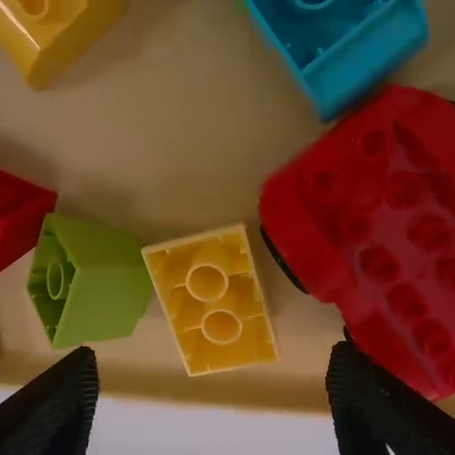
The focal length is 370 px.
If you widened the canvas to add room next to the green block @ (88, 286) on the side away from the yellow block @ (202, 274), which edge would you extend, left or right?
Left.
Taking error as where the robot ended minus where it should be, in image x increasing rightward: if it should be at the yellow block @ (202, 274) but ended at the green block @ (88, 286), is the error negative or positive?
Negative.
